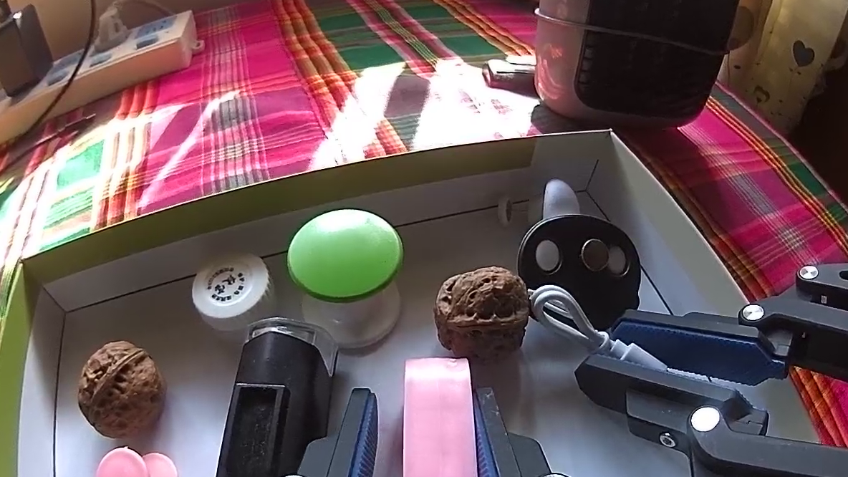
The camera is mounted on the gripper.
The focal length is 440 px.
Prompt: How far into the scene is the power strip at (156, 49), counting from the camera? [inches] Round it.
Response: 9 inches.

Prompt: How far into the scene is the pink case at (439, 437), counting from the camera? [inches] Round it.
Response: 4 inches.

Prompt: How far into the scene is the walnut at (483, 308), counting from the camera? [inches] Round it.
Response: 5 inches.

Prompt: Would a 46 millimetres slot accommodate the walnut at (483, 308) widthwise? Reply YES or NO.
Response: YES.

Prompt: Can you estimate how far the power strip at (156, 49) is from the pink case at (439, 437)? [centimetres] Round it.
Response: 31 centimetres.

